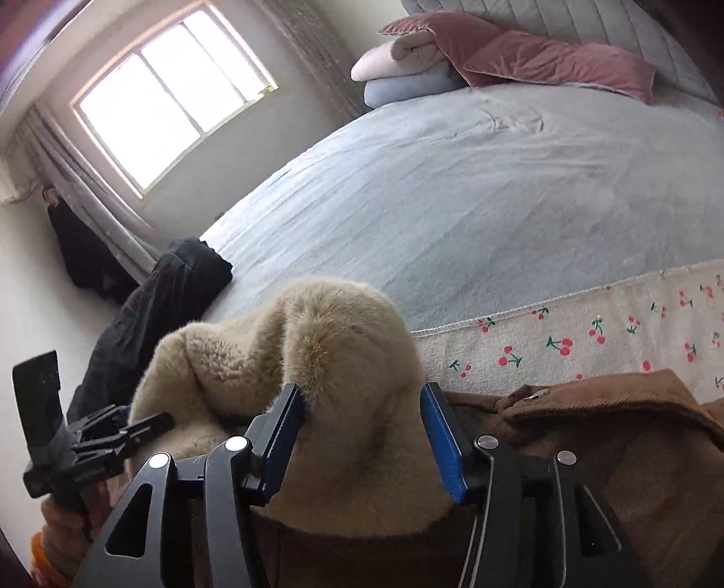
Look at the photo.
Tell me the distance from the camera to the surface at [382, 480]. Roughly 12.1cm.
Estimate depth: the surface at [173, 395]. Roughly 18.0cm.
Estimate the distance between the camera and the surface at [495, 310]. Roughly 20.4cm.
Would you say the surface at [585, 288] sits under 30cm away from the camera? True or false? True.
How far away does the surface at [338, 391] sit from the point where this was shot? Roughly 12.1cm.
